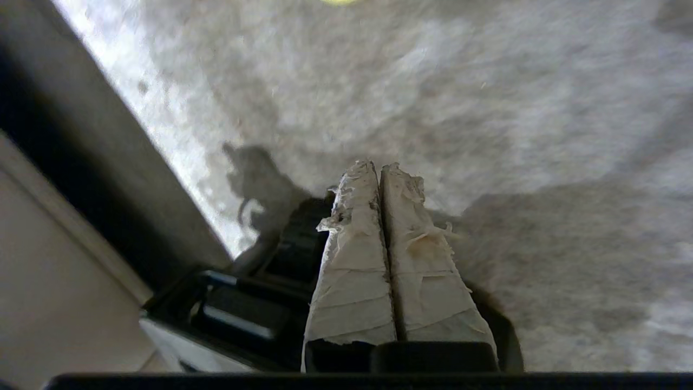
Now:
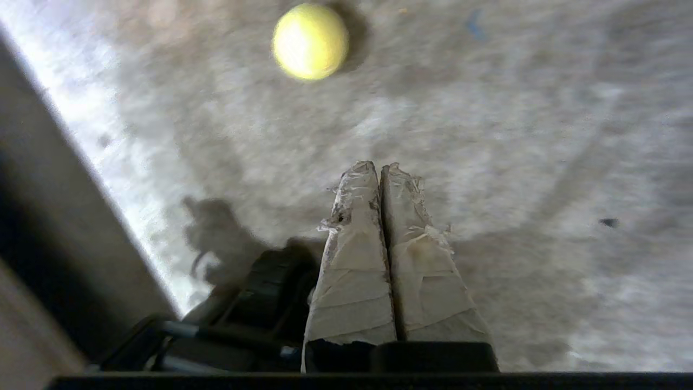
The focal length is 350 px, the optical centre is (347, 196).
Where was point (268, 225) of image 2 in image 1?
[308, 173]
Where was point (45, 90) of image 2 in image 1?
[82, 34]
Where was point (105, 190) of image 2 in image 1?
[151, 137]
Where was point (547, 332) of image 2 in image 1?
[621, 298]
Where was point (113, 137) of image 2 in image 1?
[150, 83]
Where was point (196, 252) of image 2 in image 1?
[240, 199]
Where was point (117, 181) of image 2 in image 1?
[160, 128]
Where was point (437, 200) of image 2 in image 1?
[496, 147]
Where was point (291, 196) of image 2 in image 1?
[330, 141]
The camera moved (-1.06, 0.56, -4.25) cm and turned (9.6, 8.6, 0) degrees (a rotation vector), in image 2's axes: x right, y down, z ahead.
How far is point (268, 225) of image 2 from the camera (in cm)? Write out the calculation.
Same point in image 1: (308, 173)
Lens distortion: small
With the camera's turn undone = (308, 173) rotated by (-9.6, -8.6, 0) degrees = (253, 232)
Parallax in x = 253 - 268 = -15 px
Pixels from centre = 253 - 347 = -94 px
Depth = (focal length * move right - pixels from centre * move ahead) / parallax = (350 * (-1.06) - (-94) * (-4.25)) / (-15) = (-371 - 399.5) / (-15) = -770.5 / (-15) = 51.4 cm
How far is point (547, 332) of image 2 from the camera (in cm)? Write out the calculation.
Same point in image 1: (621, 298)
Lens distortion: small
With the camera's turn undone = (621, 298) rotated by (-9.6, -8.6, 0) degrees = (558, 351)
Parallax in y = 351 - 332 = 19 px
Pixels from centre = 351 - 196 = 155 px
Depth = (focal length * move down - pixels from centre * move ahead) / parallax = (350 * 0.56 - 155 * (-4.25)) / 19 = (196 - (-658.75)) / 19 = 854.75 / 19 = 45.0 cm
